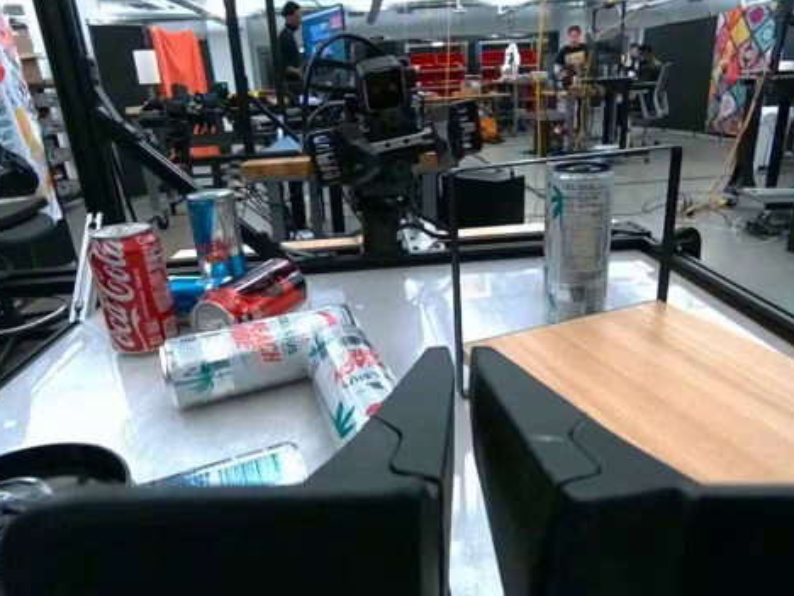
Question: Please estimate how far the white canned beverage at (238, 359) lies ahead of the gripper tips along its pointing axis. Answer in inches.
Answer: 11.0 in

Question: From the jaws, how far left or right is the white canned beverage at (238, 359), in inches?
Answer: 5.5 in left

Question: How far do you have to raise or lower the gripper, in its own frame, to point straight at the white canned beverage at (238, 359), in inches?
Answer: 5.6 in down

